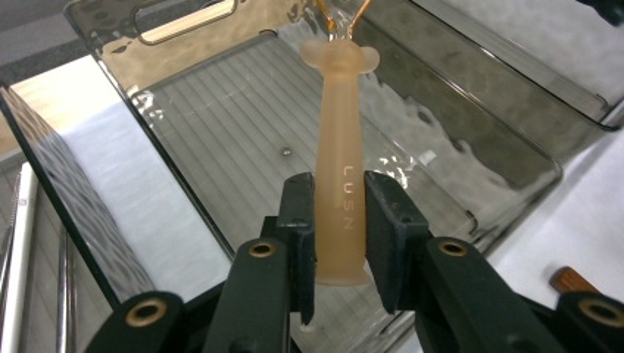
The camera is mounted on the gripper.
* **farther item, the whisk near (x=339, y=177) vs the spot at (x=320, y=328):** the spot at (x=320, y=328)
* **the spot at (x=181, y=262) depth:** 19.6 cm
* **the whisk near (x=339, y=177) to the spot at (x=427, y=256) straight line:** 3.2 cm
